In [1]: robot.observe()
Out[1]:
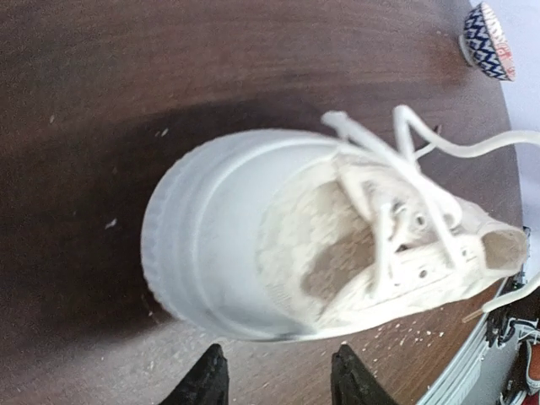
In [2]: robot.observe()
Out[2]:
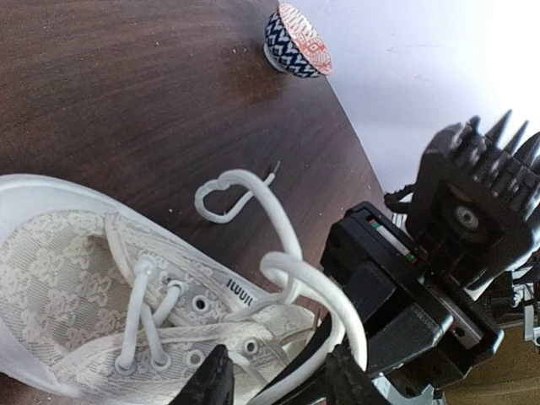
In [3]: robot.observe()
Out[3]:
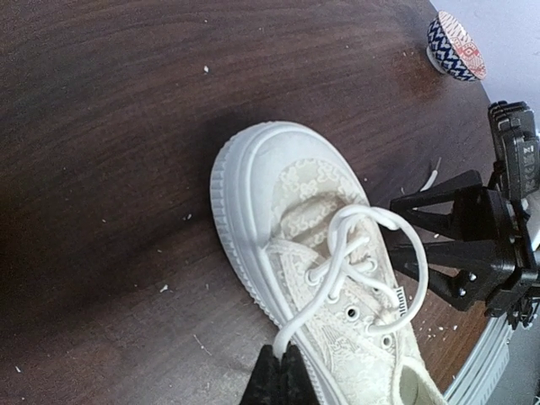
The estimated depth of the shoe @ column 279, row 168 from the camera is 15 centimeters.
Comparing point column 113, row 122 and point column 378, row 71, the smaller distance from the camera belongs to point column 113, row 122.
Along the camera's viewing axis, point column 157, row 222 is 17 centimeters out.
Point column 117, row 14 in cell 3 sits 17 centimeters from the camera.
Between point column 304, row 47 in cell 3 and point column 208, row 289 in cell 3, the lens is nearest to point column 208, row 289 in cell 3.
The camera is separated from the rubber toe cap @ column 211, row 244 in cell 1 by 8 centimeters.
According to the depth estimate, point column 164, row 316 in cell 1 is 12 centimeters from the camera.
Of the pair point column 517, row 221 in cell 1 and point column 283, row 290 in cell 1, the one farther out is point column 517, row 221 in cell 1.
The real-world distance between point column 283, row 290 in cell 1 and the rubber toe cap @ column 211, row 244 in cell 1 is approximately 3 centimeters.
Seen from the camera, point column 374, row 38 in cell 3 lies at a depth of 29 centimeters.
